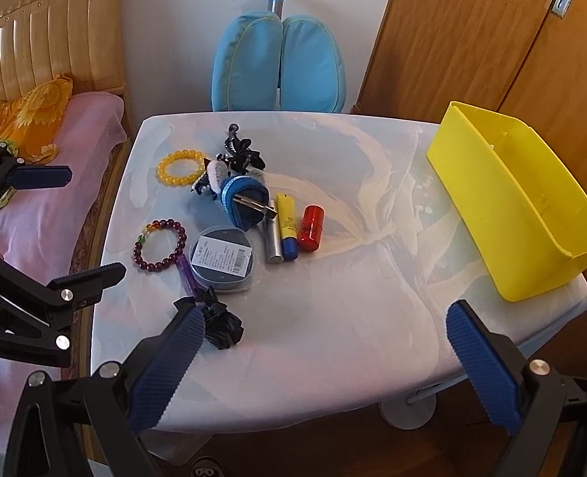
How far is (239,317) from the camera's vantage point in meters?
0.30

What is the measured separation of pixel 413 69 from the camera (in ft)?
2.90

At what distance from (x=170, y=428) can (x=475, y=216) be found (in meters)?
0.48

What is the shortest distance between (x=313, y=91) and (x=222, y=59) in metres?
0.31

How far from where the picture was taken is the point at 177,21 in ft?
2.87

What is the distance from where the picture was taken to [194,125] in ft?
1.58

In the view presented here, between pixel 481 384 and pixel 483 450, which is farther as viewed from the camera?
pixel 483 450

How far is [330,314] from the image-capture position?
31.5 centimetres

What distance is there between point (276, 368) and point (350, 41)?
128.6 centimetres

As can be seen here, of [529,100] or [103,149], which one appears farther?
[103,149]

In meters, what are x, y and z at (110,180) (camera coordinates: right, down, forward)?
(-0.682, -0.199, 0.948)

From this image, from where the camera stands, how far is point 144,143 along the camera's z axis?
44.4cm

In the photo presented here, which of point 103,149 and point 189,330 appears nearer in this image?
point 189,330

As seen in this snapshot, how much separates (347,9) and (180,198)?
1.09 m

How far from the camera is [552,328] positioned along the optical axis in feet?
1.33

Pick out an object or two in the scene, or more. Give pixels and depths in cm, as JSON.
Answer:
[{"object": "yellow tube", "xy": [287, 220], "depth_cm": 36.5}, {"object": "red cylinder", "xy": [312, 228], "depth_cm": 35.5}, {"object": "silver tube", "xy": [274, 244], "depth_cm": 34.4}, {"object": "yellow bin", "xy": [521, 207], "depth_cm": 29.9}]

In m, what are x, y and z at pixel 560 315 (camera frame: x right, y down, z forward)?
(0.425, 0.137, 0.334)

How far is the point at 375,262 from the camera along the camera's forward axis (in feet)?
1.19
